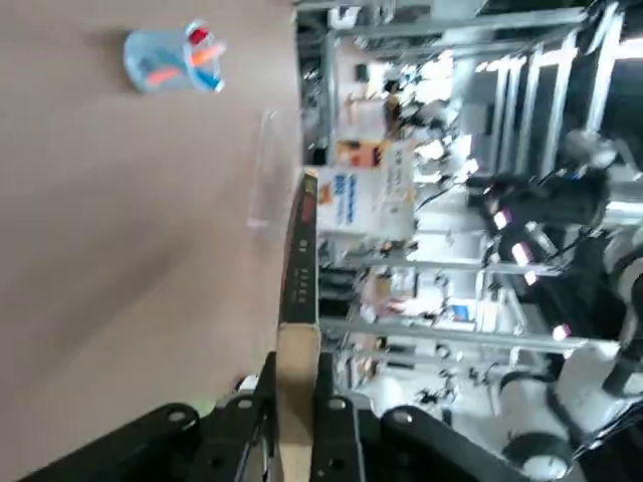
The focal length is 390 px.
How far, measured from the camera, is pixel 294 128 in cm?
130.0

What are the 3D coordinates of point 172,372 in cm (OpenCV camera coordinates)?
(-26.9, 22.3, 69.0)

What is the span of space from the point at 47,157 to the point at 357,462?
0.504 metres

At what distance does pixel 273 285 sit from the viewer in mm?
1176

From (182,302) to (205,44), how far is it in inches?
17.06

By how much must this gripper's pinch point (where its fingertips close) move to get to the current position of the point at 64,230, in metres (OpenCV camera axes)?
(-0.303, -0.070, 0.309)

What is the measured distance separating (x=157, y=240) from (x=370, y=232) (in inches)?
21.22

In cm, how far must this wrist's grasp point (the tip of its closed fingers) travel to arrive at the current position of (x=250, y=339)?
90.7

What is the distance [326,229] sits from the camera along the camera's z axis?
39.69 inches

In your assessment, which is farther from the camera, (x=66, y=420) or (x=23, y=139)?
(x=66, y=420)

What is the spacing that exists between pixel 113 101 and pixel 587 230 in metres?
0.661

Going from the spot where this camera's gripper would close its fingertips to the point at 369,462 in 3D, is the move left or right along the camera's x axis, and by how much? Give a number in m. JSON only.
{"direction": "right", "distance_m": 0.018}

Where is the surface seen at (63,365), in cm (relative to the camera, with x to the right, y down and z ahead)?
(-31.6, 14.4, 47.1)

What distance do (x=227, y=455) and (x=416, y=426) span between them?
0.047 meters

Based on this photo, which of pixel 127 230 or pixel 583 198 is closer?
pixel 583 198

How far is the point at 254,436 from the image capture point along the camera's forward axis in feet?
0.351

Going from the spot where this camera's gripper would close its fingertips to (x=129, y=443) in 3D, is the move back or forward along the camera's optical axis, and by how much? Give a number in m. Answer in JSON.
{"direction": "back", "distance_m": 0.063}

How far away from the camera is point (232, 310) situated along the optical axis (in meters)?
0.917

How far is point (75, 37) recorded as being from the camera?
470 millimetres

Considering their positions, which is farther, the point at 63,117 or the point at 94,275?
the point at 94,275

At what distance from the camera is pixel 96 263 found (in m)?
0.516

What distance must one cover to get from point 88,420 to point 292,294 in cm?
52.9

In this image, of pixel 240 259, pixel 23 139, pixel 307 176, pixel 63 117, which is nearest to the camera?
pixel 307 176

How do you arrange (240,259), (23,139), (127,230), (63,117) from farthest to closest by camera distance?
1. (240,259)
2. (127,230)
3. (63,117)
4. (23,139)

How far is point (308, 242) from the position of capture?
0.528 feet

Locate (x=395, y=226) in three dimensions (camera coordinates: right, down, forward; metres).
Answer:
(0.192, -0.054, 1.042)

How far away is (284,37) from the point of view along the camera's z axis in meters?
1.169
